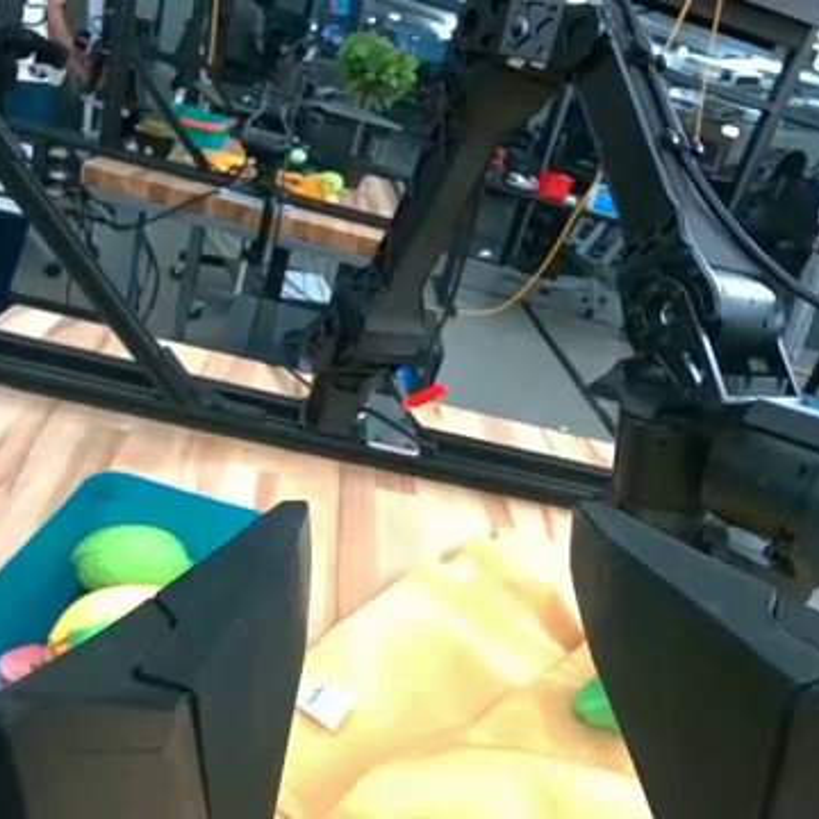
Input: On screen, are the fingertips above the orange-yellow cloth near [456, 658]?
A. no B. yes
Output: B. yes
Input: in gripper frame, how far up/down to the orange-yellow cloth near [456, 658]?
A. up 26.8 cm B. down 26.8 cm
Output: B. down 26.8 cm
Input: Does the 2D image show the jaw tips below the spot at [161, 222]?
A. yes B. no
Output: A. yes
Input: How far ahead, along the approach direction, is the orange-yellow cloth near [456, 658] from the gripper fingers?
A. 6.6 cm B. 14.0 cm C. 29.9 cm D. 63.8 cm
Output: C. 29.9 cm
